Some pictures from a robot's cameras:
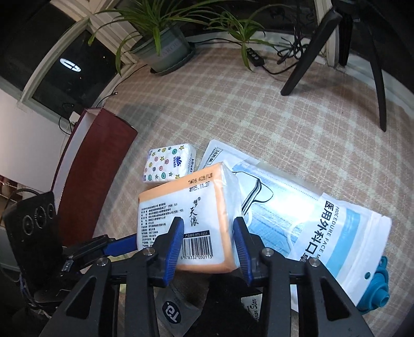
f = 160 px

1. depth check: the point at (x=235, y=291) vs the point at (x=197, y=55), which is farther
The point at (x=197, y=55).
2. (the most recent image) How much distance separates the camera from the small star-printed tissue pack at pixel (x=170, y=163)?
Around 203 mm.
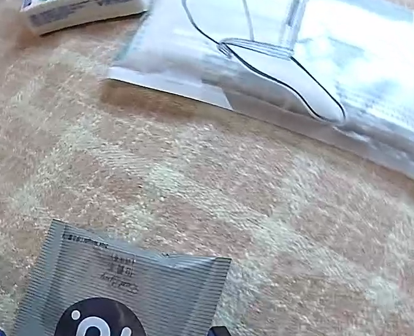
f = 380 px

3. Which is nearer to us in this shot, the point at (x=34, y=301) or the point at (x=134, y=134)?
The point at (x=34, y=301).
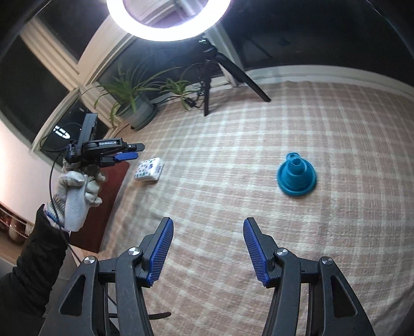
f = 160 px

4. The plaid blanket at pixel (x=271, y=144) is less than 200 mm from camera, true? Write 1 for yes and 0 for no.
0
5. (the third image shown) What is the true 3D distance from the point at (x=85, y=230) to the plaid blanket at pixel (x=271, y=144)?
Around 502 mm.
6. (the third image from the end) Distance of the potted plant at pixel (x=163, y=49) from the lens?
Around 276 mm.
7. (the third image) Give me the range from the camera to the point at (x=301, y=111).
Around 272 mm.
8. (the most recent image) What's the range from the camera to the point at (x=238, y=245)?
Around 213 mm.
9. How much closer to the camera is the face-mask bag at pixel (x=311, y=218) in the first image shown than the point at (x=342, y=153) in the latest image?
69 mm.
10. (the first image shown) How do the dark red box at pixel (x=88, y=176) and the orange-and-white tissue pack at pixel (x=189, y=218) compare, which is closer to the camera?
The orange-and-white tissue pack.
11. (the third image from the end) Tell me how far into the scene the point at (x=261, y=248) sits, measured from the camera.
Around 80 mm.
